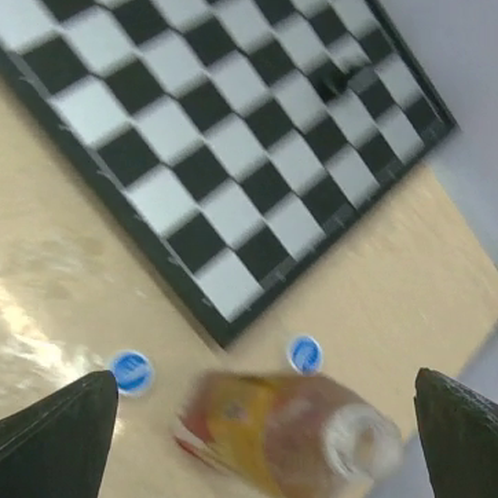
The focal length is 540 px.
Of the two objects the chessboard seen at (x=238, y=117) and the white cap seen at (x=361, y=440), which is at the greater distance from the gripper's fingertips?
chessboard

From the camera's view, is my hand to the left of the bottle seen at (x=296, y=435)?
yep

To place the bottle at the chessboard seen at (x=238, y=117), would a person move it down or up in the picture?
up

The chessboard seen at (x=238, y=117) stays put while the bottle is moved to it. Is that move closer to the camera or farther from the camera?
farther

